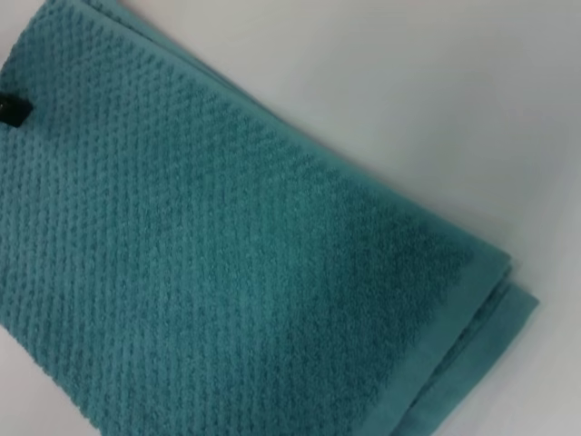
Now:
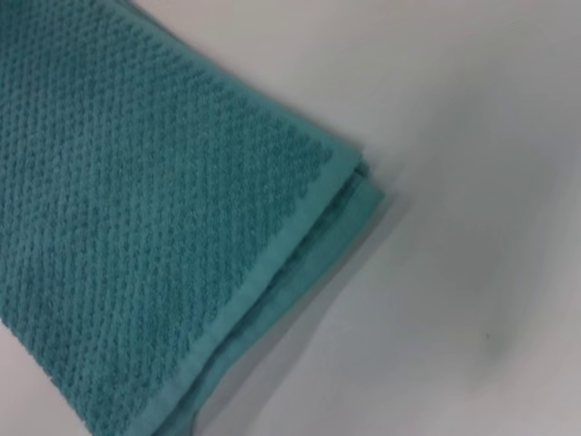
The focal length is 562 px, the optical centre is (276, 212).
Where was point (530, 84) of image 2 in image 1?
[557, 112]
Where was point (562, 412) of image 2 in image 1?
out of view
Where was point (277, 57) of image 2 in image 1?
[302, 79]
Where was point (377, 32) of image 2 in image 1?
[403, 55]
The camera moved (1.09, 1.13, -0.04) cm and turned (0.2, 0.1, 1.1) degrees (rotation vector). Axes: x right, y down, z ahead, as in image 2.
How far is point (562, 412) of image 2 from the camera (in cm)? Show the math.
Match in image 1: out of view, so can't triangulate
Depth by eye ≈ 26.1 cm
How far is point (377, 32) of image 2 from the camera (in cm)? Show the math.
Match in image 1: (403, 55)
Lens distortion: small
Without the rotation = (403, 55) rotated by (-0.2, -0.1, -1.1) degrees = (399, 55)
Disparity in y = 55 - 32 = 23 px
Pixels from centre = 55 - 212 = -157 px
Depth = (focal length · move down - pixels from centre · move ahead) / disparity = (562 · 1.13 - (-157) · (-0.04)) / 23 = (635.06 - 6.28) / 23 = 628.78 / 23 = 27.3 cm
